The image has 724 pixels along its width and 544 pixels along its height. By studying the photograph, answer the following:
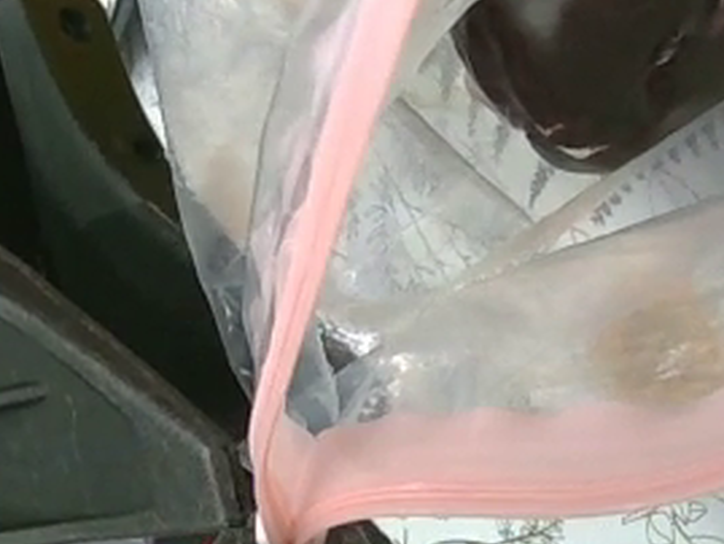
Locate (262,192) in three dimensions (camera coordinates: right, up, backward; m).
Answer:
(-0.014, 0.011, -0.155)

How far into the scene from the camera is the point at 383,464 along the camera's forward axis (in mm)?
151

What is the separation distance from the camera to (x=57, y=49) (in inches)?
8.06

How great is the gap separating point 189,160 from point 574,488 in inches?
2.90

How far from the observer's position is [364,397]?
161 mm

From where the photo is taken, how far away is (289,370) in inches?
5.81

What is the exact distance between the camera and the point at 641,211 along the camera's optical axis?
258 millimetres

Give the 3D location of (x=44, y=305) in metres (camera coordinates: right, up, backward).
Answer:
(-0.047, -0.005, -0.155)

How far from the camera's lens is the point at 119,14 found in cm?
44.7

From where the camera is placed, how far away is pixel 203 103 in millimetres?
159

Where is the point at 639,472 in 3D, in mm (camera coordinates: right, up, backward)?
(39, -28, -148)

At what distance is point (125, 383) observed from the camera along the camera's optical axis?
0.15 m

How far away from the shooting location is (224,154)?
0.518 feet
